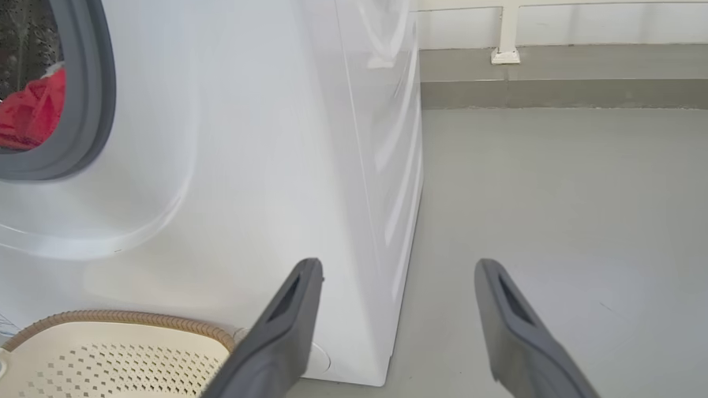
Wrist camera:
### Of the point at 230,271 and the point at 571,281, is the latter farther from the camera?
Yes.

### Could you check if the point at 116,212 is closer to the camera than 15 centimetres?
No.

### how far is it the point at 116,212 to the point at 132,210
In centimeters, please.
~1.9 centimetres

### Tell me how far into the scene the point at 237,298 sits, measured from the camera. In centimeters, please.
The point at 237,298 sits about 34.6 centimetres away.

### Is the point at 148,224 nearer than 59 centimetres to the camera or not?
Yes.

